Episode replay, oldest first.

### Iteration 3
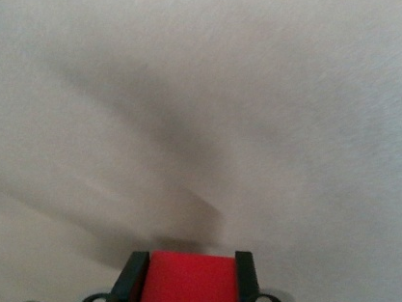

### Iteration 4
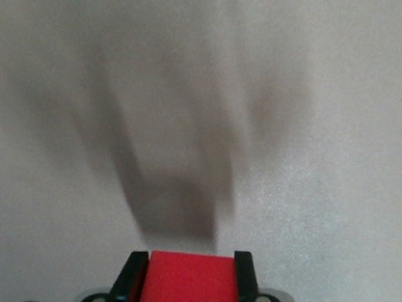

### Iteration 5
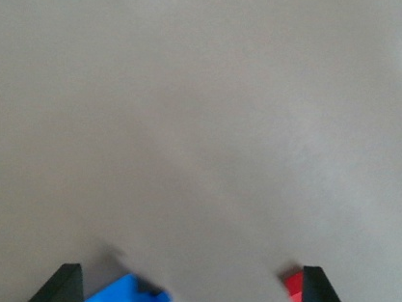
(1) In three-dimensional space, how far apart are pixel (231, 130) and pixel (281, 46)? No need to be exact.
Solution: Best guess: 11 cm.
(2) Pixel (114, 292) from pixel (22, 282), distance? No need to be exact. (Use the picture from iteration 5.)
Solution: About 15 cm.
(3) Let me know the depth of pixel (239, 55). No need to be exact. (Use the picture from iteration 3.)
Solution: I'd say 13 cm.
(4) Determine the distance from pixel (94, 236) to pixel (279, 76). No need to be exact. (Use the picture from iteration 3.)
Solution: roughly 10 cm
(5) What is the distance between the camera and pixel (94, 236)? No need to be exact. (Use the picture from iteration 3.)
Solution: That's 17 cm.
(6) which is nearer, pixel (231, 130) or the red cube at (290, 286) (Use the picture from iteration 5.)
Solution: Pixel (231, 130) sits closer.
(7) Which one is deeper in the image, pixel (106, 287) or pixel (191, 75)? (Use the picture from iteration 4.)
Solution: The farther one is pixel (106, 287).
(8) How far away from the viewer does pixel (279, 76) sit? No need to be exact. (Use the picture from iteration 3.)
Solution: Somewhere near 14 cm.
